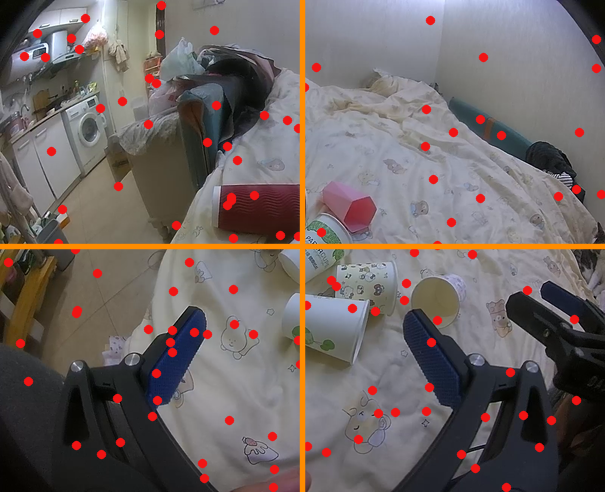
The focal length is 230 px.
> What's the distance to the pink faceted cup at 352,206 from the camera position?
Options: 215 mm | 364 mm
364 mm
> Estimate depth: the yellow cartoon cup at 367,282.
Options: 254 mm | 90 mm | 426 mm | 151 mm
254 mm
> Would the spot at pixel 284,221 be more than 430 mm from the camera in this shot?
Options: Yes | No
No
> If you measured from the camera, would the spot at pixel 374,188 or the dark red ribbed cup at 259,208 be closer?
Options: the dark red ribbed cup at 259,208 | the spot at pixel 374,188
the dark red ribbed cup at 259,208
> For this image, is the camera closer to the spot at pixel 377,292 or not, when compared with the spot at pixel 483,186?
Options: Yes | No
Yes
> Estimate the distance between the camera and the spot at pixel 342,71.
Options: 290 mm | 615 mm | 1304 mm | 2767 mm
1304 mm
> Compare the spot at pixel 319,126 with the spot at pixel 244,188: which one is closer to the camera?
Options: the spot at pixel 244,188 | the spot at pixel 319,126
the spot at pixel 244,188
